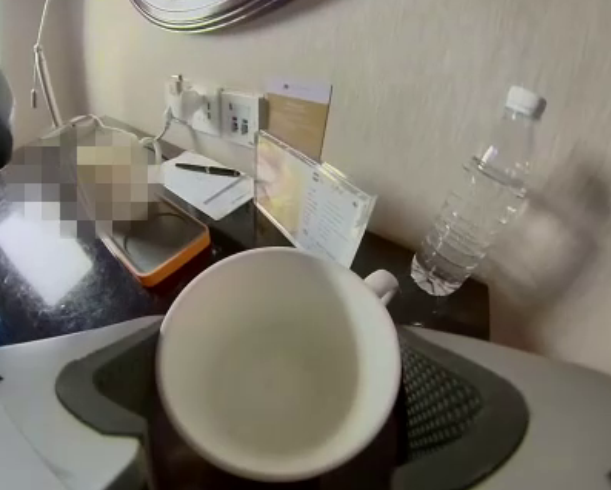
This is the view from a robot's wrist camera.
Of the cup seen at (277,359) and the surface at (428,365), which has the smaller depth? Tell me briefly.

Closer: the surface at (428,365)

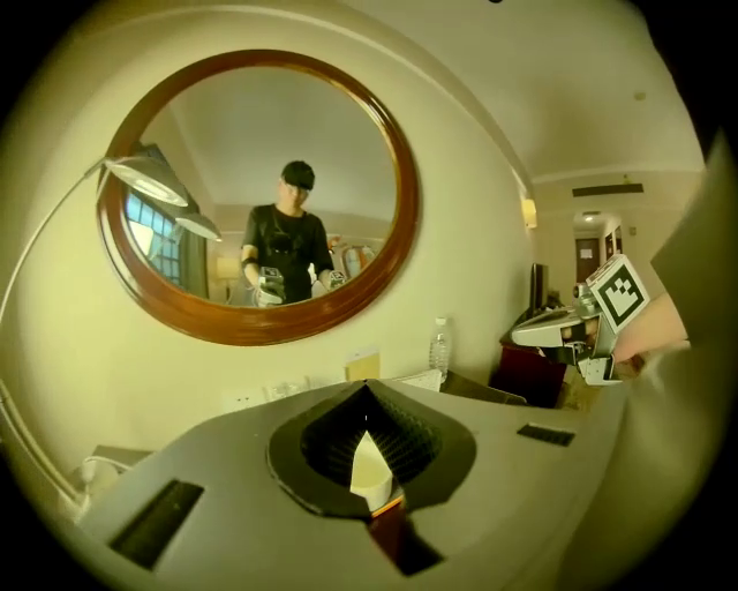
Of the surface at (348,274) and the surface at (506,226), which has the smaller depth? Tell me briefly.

Closer: the surface at (348,274)

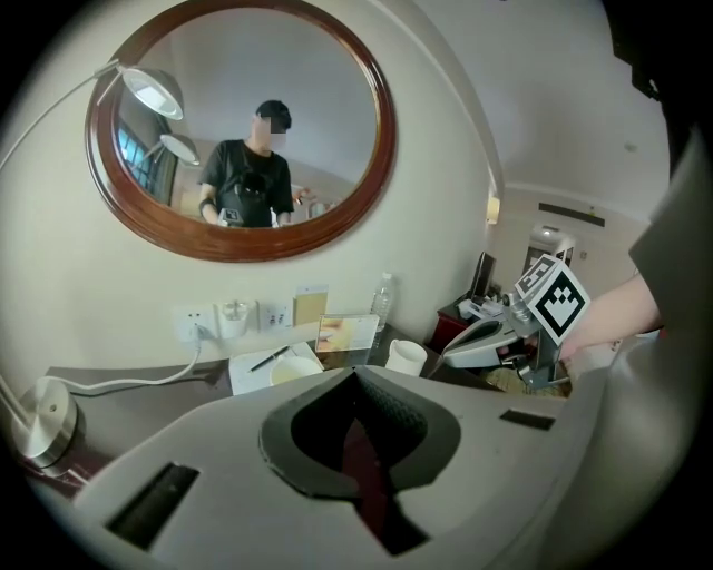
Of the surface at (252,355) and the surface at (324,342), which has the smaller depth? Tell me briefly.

Closer: the surface at (252,355)

